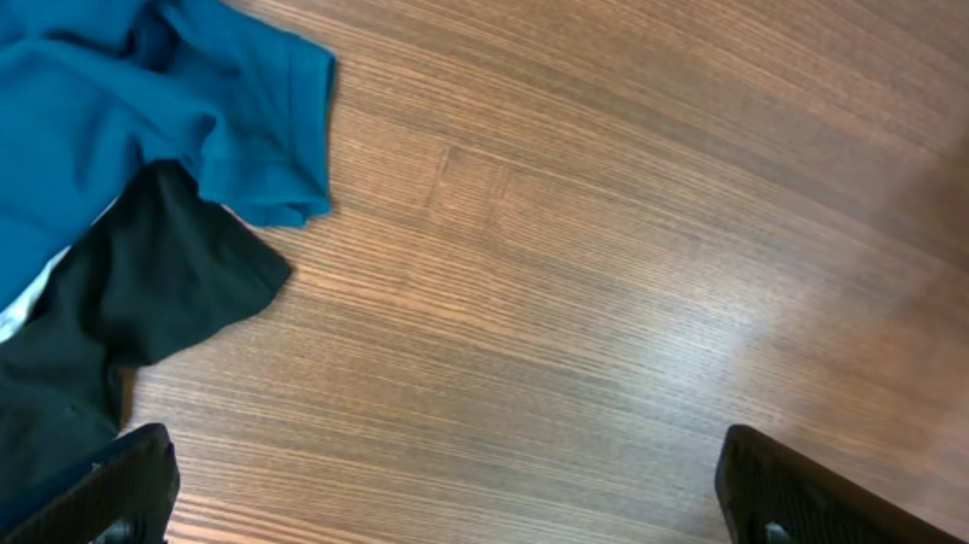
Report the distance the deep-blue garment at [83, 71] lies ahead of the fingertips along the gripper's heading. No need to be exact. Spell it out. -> Seventeen centimetres.
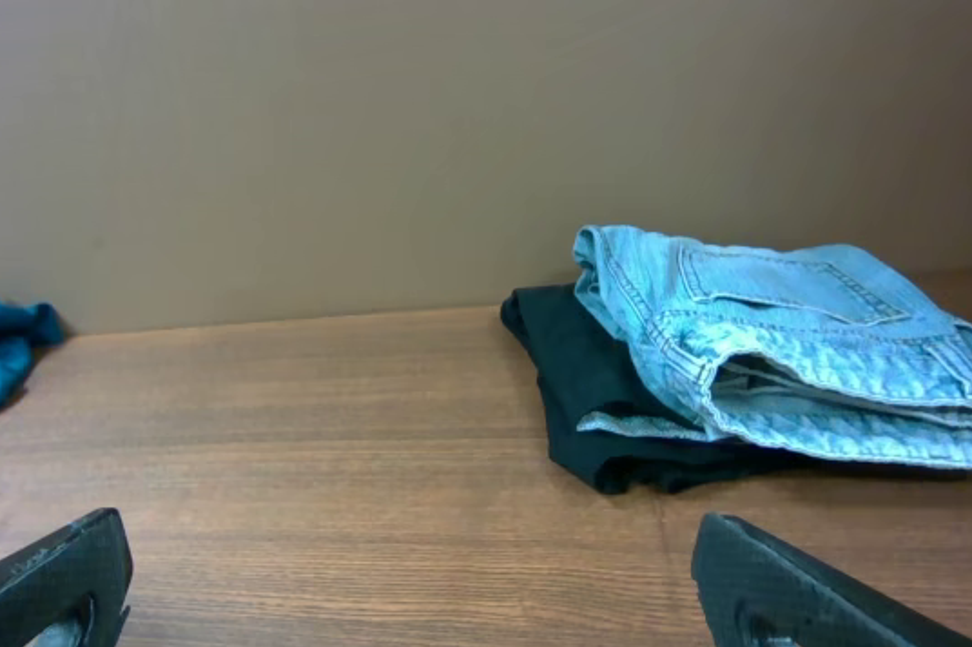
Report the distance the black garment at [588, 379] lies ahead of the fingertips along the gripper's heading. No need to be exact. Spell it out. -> Twenty-six centimetres.
